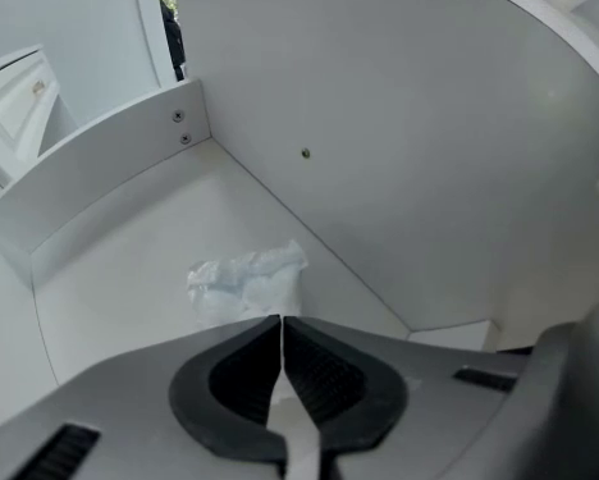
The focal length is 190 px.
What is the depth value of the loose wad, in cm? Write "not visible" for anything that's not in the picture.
Around 13.8 centimetres
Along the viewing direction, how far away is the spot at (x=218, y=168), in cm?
Around 20.4 centimetres
